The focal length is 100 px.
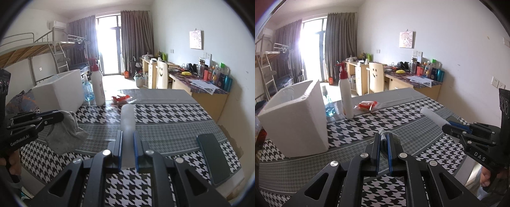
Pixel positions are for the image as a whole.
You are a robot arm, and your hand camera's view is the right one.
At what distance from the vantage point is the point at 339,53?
2.796 metres

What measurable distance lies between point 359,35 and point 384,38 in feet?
5.459

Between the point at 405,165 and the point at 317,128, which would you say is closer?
the point at 405,165

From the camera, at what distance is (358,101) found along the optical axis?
465 mm

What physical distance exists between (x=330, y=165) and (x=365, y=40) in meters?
3.116

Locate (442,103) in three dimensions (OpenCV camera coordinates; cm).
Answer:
(75.9, -10.1, 109.6)

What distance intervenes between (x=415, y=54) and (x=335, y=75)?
8.425 feet

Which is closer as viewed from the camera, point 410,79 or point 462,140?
point 462,140

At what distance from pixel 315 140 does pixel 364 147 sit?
0.132 m

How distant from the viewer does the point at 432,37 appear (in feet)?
2.859

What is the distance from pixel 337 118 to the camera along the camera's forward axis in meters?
0.347

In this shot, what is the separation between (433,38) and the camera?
872 millimetres

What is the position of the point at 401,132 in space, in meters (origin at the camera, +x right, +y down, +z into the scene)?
(0.058, 0.069, 0.309)

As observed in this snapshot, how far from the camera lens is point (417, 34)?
3.370 feet

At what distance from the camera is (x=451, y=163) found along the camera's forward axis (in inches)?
7.86

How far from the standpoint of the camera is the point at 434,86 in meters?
0.921

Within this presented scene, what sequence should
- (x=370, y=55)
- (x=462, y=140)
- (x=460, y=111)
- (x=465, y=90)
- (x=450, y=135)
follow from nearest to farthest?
(x=462, y=140) → (x=450, y=135) → (x=465, y=90) → (x=460, y=111) → (x=370, y=55)
